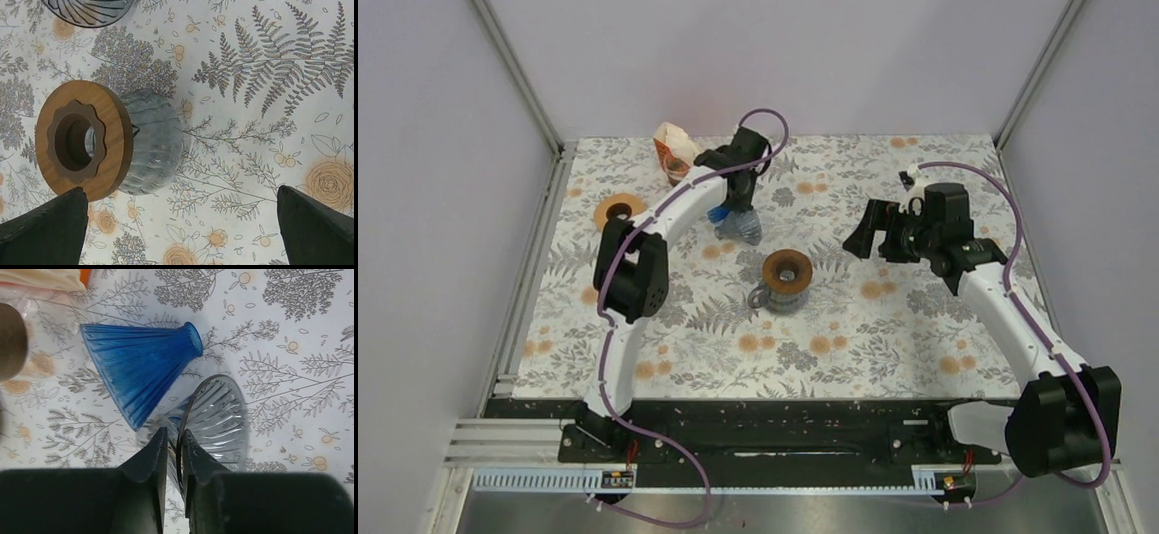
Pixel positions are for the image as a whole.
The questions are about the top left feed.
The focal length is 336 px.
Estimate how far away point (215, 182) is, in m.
0.329
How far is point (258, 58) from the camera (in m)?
0.305
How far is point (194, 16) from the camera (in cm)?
33.6
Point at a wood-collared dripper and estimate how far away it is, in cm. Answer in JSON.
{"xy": [114, 144], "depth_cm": 25.1}
